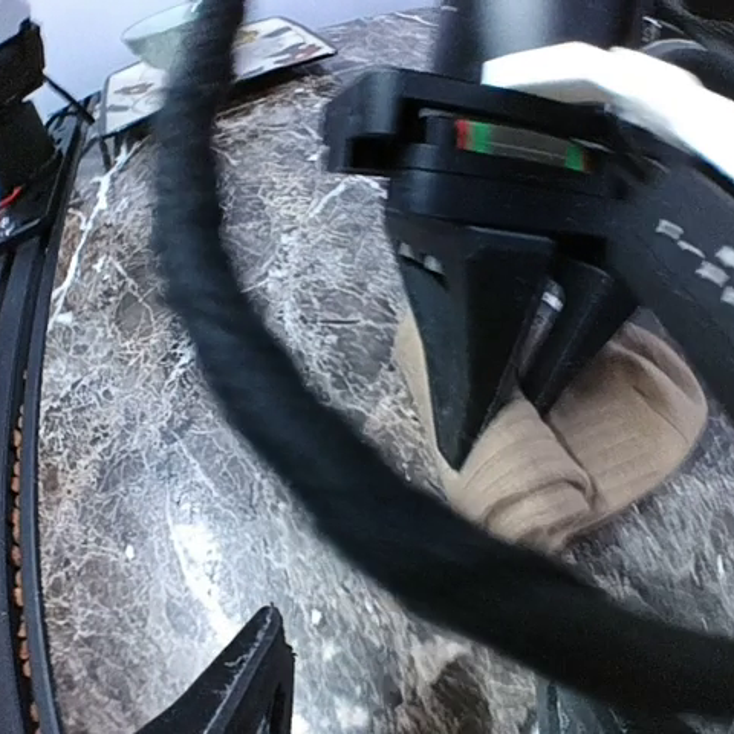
**Question:** The roll at <526, 480>: offset from the fingertips, in the hand frame, in cm?
**Answer:** 2.8 right; 0.6 up; 4.2 forward

